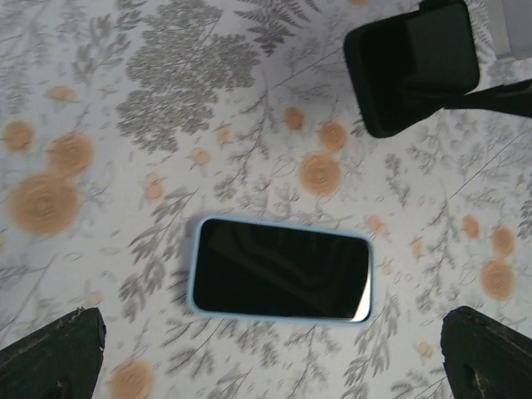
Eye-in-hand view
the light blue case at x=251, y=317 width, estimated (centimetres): 7.6
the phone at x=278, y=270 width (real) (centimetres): 7.4
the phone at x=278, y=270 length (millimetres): 149
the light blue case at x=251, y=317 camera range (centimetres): 26.8
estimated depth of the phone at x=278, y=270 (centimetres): 28.1
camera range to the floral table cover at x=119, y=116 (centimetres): 28.7
